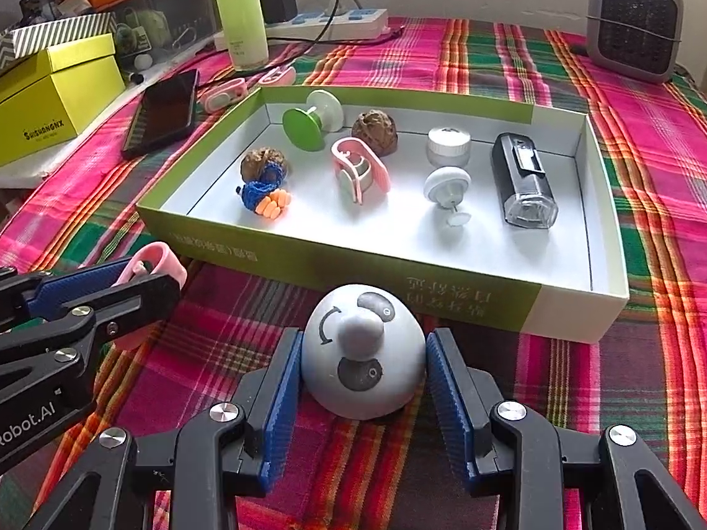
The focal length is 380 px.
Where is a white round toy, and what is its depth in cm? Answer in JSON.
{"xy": [363, 357], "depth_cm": 10.6}
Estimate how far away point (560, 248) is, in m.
0.18
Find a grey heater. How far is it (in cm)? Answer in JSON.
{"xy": [635, 10], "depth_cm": 27.9}
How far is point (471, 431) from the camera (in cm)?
7.2
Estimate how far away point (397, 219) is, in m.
0.21
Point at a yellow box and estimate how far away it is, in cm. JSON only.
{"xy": [46, 114], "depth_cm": 34.9}
